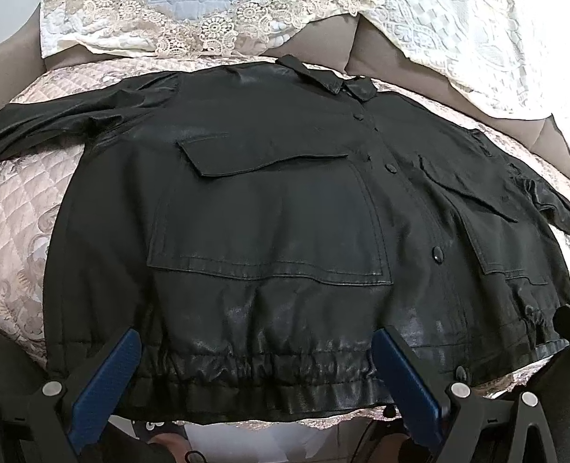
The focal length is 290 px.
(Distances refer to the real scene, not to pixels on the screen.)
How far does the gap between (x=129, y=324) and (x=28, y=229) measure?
12.4 centimetres

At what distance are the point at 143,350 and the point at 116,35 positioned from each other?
0.535 metres

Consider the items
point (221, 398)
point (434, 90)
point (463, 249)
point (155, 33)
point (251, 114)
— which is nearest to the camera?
point (221, 398)

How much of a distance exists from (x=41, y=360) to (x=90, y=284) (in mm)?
69

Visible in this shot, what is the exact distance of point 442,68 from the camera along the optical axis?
467mm

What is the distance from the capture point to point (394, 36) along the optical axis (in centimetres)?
45.0

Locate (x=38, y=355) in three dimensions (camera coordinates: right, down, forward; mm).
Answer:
(-150, 77, 115)

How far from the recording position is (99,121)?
0.698 ft

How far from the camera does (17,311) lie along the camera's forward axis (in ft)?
0.379

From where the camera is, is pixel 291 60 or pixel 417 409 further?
pixel 291 60

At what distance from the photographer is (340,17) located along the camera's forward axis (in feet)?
1.416

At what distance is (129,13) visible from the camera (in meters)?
0.346

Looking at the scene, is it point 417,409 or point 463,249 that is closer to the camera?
point 417,409

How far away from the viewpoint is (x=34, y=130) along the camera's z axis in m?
0.187

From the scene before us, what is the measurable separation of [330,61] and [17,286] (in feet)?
2.011

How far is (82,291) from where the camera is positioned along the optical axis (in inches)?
4.83

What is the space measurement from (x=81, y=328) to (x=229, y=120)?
0.753 ft

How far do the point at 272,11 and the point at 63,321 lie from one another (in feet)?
1.729

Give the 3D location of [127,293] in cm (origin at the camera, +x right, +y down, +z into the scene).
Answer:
(-7.9, 3.2, 12.7)

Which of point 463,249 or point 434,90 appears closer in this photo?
point 463,249

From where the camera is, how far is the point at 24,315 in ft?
0.381

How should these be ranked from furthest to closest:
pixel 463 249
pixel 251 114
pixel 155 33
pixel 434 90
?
pixel 434 90 → pixel 155 33 → pixel 251 114 → pixel 463 249

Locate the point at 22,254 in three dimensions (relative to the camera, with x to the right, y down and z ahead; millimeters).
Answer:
(-179, 14, 135)
